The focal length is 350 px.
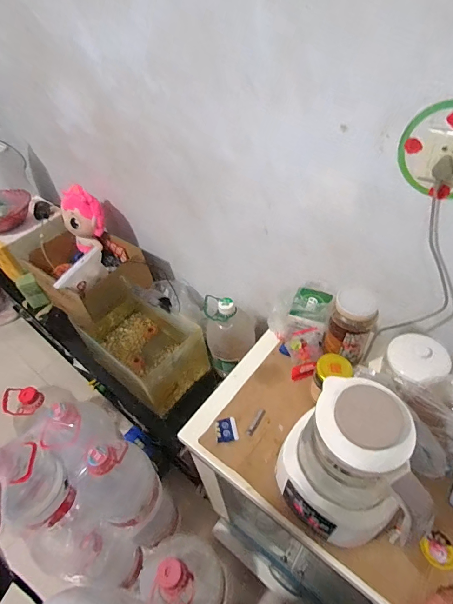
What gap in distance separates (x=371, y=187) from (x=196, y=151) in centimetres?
50.7

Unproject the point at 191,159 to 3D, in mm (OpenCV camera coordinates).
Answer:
(-102, -413, 1018)

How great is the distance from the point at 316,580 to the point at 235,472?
0.717 meters

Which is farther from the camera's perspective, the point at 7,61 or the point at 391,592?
the point at 7,61

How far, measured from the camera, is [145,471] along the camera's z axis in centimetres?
91.6

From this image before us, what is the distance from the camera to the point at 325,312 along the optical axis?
665 millimetres

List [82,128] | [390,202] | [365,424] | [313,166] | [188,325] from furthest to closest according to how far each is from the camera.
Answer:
[82,128] → [188,325] → [313,166] → [390,202] → [365,424]

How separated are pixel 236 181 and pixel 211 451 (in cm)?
66.9

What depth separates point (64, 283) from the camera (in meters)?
1.199

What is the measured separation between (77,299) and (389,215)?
0.994 meters

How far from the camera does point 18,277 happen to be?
144.7cm

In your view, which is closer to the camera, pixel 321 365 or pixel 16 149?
pixel 321 365

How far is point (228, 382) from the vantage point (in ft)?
2.317

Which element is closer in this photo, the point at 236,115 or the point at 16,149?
the point at 236,115

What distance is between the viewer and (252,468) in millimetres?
592

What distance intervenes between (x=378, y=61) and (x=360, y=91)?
50 millimetres

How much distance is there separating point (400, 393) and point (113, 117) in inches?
44.84

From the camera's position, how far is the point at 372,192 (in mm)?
702

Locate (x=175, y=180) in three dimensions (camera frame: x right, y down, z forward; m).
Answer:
(-0.166, -0.392, 1.135)

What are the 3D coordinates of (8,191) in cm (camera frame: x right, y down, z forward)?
(-88.9, -45.0, 143.2)

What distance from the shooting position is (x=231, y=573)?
3.742 feet

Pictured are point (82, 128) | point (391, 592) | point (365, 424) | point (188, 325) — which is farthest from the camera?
point (82, 128)

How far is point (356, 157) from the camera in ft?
2.254
